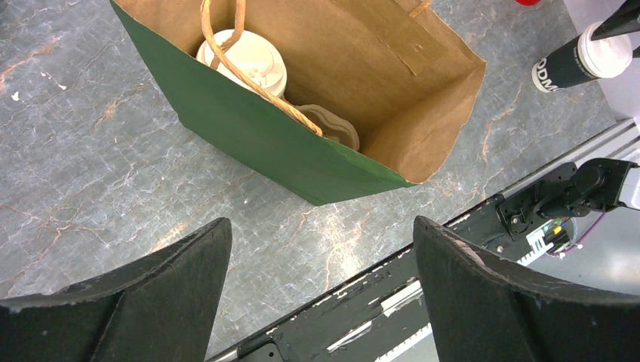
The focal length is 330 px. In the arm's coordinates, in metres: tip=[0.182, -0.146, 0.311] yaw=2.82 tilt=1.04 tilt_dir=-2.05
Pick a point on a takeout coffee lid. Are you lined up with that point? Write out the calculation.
Takeout coffee lid: at (254, 56)
Going straight down, the gripper lands at: (262, 225)
Gap right in the picture ≈ -0.024 m
Gap up in the picture ≈ 0.168 m
Picture right, in the arm's axes = (cos(yaw), sin(yaw)) = (cos(2.82), sin(2.82)) = (-0.949, 0.316)
Picture up, in the arm's axes = (-sin(yaw), cos(yaw)) = (-0.316, -0.949)
Move = gap right · picture right + gap up · picture up = -0.024 · (-0.949, 0.316) + 0.168 · (-0.316, -0.949) = (-0.030, -0.167) m
Goal = tip + move = (0.182, -0.146) + (-0.030, -0.167) = (0.152, -0.313) m
Distance to move = √((-0.030)² + (-0.167)²) = 0.170 m
Lined up (within 0.02 m)? 0.170 ≥ 0.02, so no
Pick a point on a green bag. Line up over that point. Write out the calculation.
Green bag: at (383, 65)
Going straight down, the gripper lands at: (262, 225)
Gap right in the picture ≈ 0.086 m
Gap up in the picture ≈ 0.143 m
Picture right, in the arm's axes = (cos(yaw), sin(yaw)) = (cos(2.82), sin(2.82)) = (-0.949, 0.316)
Picture up, in the arm's axes = (-sin(yaw), cos(yaw)) = (-0.316, -0.949)
Move = gap right · picture right + gap up · picture up = 0.086 · (-0.949, 0.316) + 0.143 · (-0.316, -0.949) = (-0.127, -0.109) m
Goal = tip + move = (0.182, -0.146) + (-0.127, -0.109) = (0.055, -0.255) m
Distance to move = √((-0.127)² + (-0.109)²) = 0.167 m
Lined up to begin with (within 0.02 m)? 0.167 ≥ 0.02, so no
